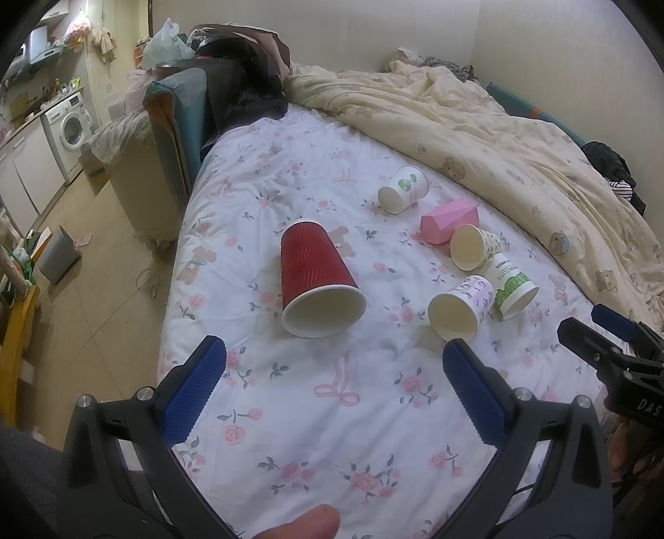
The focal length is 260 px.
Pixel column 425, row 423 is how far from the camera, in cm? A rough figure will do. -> 22 centimetres
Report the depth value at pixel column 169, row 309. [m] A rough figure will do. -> 0.26 metres
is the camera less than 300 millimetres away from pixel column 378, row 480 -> Yes
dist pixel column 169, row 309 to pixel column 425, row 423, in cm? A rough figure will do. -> 32 centimetres
